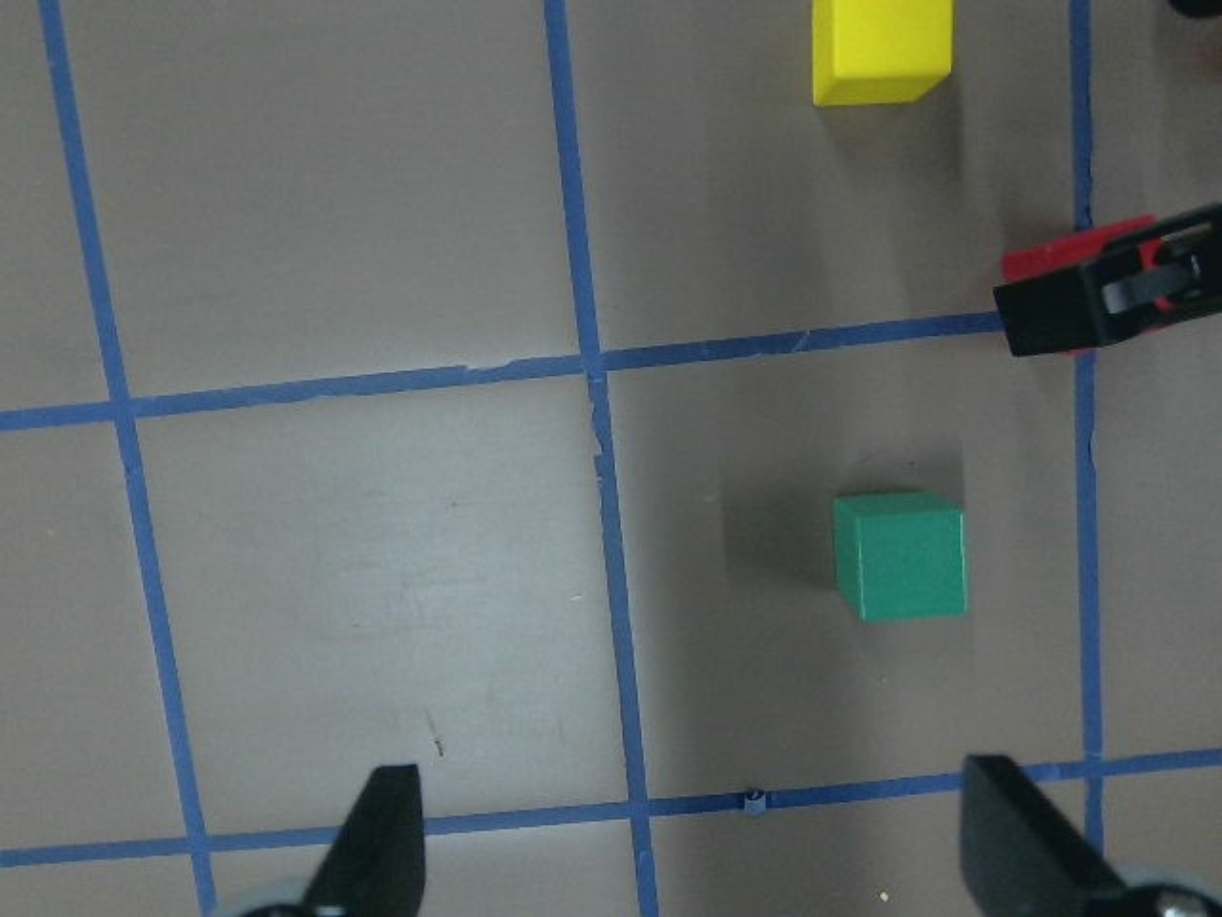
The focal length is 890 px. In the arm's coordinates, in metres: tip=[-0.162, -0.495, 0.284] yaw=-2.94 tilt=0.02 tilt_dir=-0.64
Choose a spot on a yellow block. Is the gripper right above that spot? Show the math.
Yellow block: pixel (881, 48)
Spot straight below the gripper: (651, 517)
Gap right in the picture ≈ 0.097 m
Gap up in the picture ≈ 0.206 m
Picture right, in the arm's axes = (cos(yaw), sin(yaw)) = (cos(-2.94), sin(-2.94)) = (-0.980, -0.200)
Picture up, in the arm's axes = (-sin(yaw), cos(yaw)) = (0.200, -0.980)
Move = gap right × picture right + gap up × picture up = 0.097 × (-0.980, -0.200) + 0.206 × (0.200, -0.980) = (-0.054, -0.221) m
Target = tip + move = (-0.162, -0.495) + (-0.054, -0.221) = (-0.216, -0.716) m
Length of the move = √((-0.054)² + (-0.221)²) = 0.228 m
Lined up (within 0.02 m)? 0.228 ≥ 0.02, so no
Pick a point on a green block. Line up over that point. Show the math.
Green block: pixel (902, 549)
Spot straight below the gripper: (651, 517)
Gap right in the picture ≈ 0.112 m
Gap up in the picture ≈ -0.009 m
Picture right, in the arm's axes = (cos(yaw), sin(yaw)) = (cos(-2.94), sin(-2.94)) = (-0.980, -0.200)
Picture up, in the arm's axes = (-sin(yaw), cos(yaw)) = (0.200, -0.980)
Move = gap right × picture right + gap up × picture up = 0.112 × (-0.980, -0.200) + (-0.009) × (0.200, -0.980) = (-0.112, -0.014) m
Target = tip + move = (-0.162, -0.495) + (-0.112, -0.014) = (-0.274, -0.509) m
Length of the move = √((-0.112)² + (-0.014)²) = 0.113 m
Lined up to begin with (within 0.02 m)? 0.113 ≥ 0.02, so no
